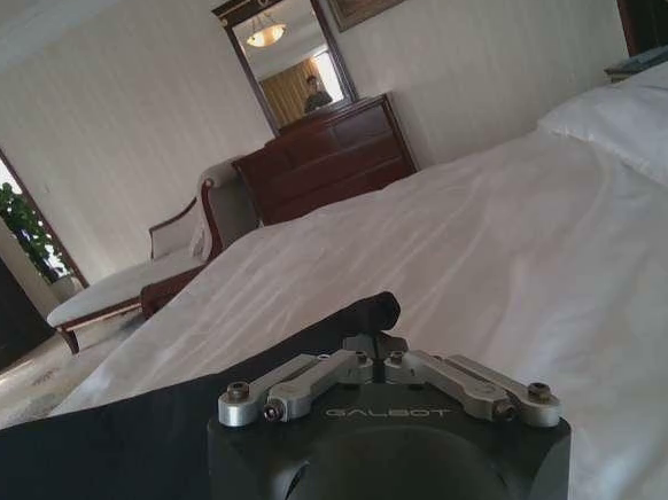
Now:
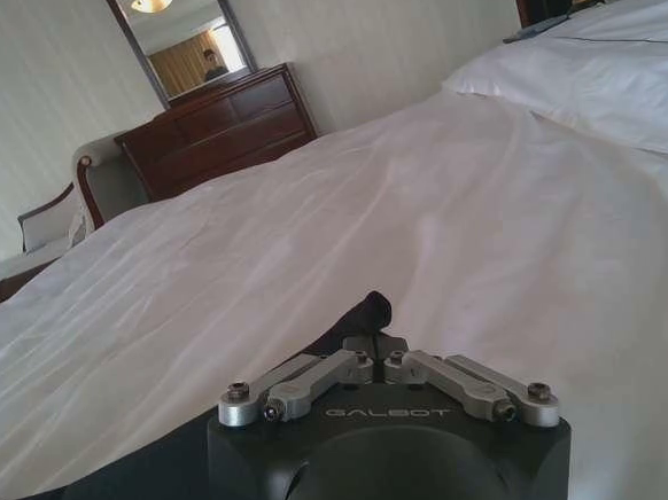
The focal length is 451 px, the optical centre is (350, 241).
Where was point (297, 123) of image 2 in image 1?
[395, 150]
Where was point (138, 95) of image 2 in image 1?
[251, 123]
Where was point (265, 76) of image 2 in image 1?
[366, 106]
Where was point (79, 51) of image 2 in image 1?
[206, 86]
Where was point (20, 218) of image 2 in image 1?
[150, 229]
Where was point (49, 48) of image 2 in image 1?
[183, 85]
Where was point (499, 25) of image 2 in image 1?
[602, 54]
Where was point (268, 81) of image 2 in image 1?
[368, 111]
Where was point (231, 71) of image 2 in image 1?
[334, 101]
